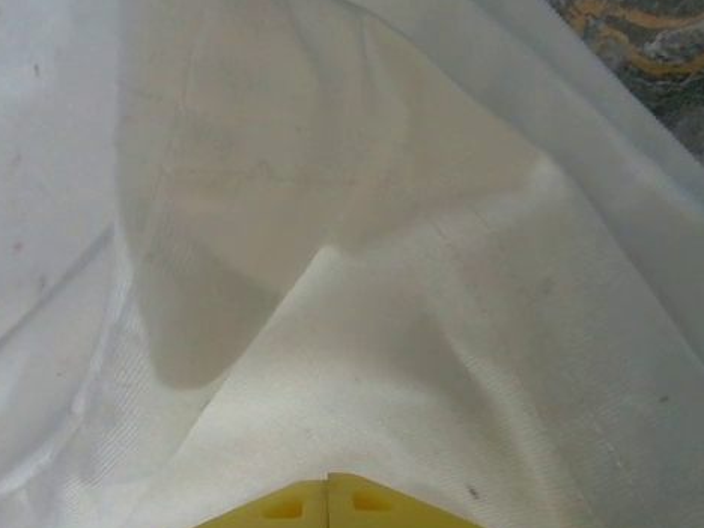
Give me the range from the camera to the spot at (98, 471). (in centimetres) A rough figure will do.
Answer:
13 centimetres
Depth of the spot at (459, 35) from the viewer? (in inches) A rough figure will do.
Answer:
4 inches
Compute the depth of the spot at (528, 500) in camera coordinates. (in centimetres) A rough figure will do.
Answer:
10 centimetres
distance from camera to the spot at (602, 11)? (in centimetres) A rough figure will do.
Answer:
8 centimetres
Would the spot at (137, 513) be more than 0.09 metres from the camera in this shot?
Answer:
yes
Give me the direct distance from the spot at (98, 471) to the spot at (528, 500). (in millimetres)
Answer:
98 millimetres
